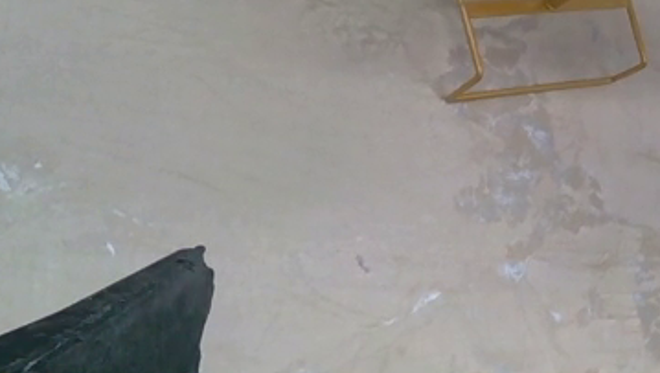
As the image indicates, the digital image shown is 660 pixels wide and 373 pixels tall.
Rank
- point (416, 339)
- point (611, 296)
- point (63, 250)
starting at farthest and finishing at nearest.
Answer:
1. point (611, 296)
2. point (416, 339)
3. point (63, 250)

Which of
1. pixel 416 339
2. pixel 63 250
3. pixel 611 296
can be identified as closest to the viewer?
pixel 63 250

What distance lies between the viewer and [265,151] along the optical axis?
505 mm

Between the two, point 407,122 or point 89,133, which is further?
point 407,122

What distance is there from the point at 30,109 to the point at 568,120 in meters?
0.362

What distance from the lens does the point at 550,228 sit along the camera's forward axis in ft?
1.841

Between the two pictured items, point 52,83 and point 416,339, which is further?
point 416,339

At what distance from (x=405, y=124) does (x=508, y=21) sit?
12.4 centimetres

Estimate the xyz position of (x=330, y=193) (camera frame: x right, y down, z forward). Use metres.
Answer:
(0.002, 0.004, 0.514)

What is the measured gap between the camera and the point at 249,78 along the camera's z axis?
509mm

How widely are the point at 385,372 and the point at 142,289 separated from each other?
39.7cm

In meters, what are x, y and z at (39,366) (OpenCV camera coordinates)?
(-0.032, 0.020, 0.098)

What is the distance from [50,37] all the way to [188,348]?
0.376 metres

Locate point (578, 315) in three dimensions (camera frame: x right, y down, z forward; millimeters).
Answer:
(180, 94, 556)

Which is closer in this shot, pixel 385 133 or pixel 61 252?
pixel 61 252

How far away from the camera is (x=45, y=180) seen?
1.526 ft

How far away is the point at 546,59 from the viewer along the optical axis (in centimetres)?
58.4

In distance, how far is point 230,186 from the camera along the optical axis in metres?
0.495

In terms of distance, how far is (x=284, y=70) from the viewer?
517 millimetres

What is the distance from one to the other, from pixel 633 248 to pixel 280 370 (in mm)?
283

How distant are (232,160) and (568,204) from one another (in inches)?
9.71

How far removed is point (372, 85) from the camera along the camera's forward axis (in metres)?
0.535

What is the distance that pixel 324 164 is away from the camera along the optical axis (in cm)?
51.6
